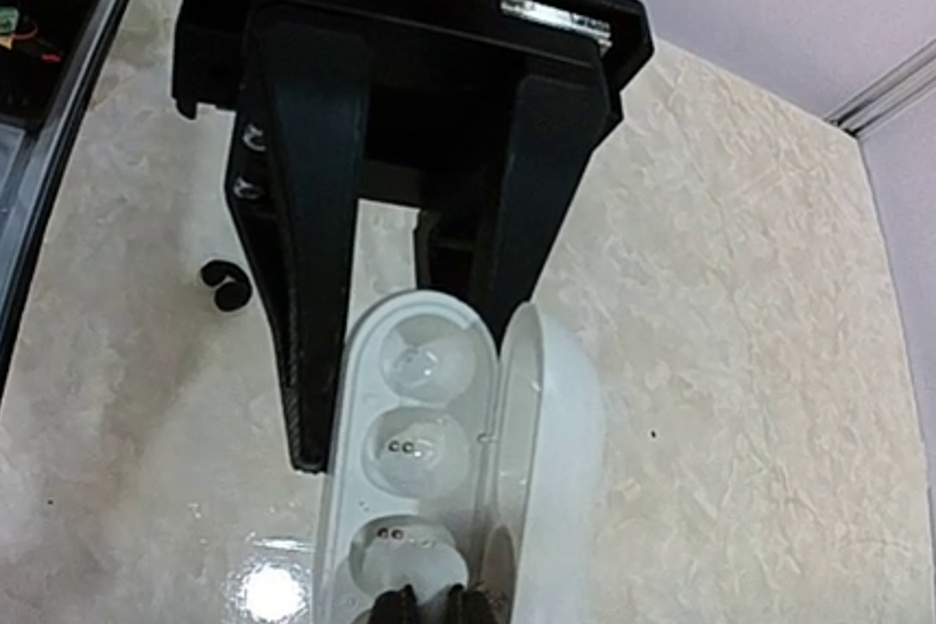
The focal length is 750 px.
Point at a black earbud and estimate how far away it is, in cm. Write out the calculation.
Pixel: (223, 276)
Endpoints: (213, 259), (241, 306)
Size in the image = sqrt((241 - 213)**2 + (306 - 259)**2) = 55 px
Physical size ~ 2.7 cm
Depth = focal length * physical size / size in the image = 750 * 2.7 / 55 = 36.8 cm
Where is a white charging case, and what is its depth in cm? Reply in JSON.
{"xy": [465, 481], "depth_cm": 11.1}
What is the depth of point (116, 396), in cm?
31.7
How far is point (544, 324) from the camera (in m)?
0.103
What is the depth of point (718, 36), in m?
0.681
